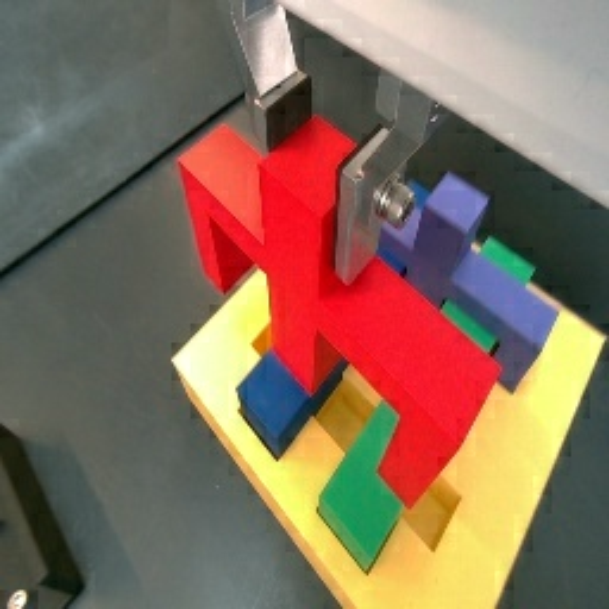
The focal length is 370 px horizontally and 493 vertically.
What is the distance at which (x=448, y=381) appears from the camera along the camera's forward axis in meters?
0.135

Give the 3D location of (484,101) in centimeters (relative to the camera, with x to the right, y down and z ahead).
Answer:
(3.4, -2.8, 6.7)

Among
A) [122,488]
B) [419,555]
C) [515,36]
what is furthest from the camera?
[122,488]

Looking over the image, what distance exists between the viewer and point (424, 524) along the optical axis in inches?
9.66

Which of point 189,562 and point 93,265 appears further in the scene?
point 93,265

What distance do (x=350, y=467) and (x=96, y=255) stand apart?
0.327m

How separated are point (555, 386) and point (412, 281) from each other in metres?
0.112

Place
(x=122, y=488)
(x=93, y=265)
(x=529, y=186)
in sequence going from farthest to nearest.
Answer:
(x=93, y=265) > (x=529, y=186) > (x=122, y=488)

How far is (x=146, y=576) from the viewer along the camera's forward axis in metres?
0.261

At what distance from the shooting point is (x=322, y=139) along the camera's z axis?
0.143 metres

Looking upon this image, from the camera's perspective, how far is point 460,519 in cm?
22.2

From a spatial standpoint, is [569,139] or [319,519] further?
[319,519]

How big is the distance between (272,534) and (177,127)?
1.247ft

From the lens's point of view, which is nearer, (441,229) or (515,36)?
(515,36)

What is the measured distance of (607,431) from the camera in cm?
29.8

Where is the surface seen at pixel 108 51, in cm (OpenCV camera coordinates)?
(-22.5, -22.6, 43.6)

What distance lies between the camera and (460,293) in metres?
0.251

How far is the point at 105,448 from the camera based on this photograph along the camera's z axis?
0.303 meters

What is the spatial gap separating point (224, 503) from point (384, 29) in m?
0.268

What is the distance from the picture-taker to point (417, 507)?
0.826 ft

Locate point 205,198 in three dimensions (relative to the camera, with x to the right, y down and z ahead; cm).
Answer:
(-4.6, -3.9, 18.4)

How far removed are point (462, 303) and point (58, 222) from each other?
413mm

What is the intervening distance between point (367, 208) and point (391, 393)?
0.181 feet
